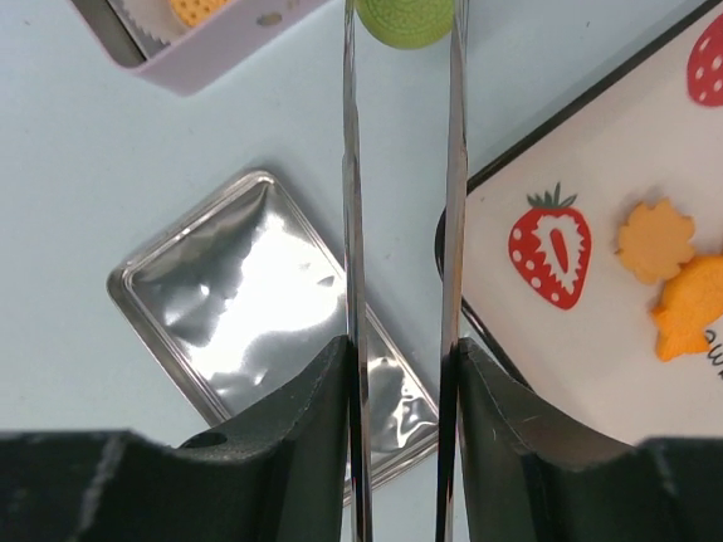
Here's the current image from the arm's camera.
Q1. A laser rangefinder at the camera fires one pulse that strikes both the green disc and the orange fish-shaped biscuit. Does the reflection off the green disc come back later?
A: yes
B: no
A1. B: no

Q2. In the camera view, does sliding the orange fish-shaped biscuit toward the green disc mean moving it right or left?
A: left
B: right
A2. A: left

Q3. If this photo were flipped left to right, would the green disc appear to the left or right of the orange fish-shaped biscuit?
A: left
B: right
A3. B: right

Q4. Sorting detections by x descending, would the strawberry plate at x=697, y=123 come after or before an object sitting exactly at the image centre?
A: before
B: after
A4. A: before

